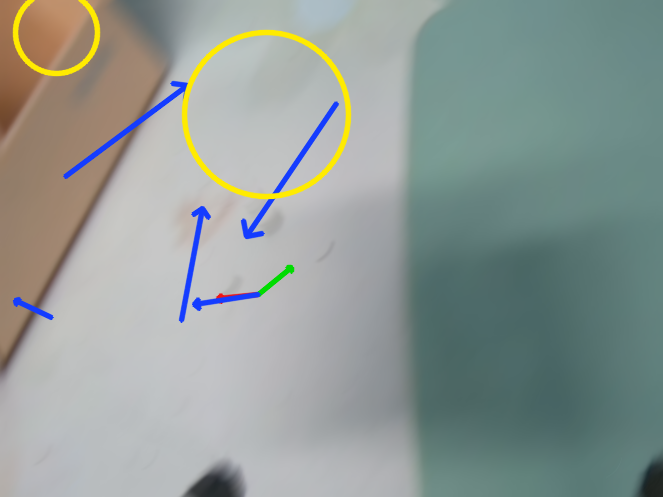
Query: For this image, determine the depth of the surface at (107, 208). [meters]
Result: 0.244
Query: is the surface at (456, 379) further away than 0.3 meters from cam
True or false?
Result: false
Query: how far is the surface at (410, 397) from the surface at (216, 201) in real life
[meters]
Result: 0.131
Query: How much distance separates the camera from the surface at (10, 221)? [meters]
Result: 0.212
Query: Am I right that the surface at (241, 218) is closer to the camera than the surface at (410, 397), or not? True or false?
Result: false
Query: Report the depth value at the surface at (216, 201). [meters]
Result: 0.227
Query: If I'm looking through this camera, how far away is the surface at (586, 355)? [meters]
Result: 0.154
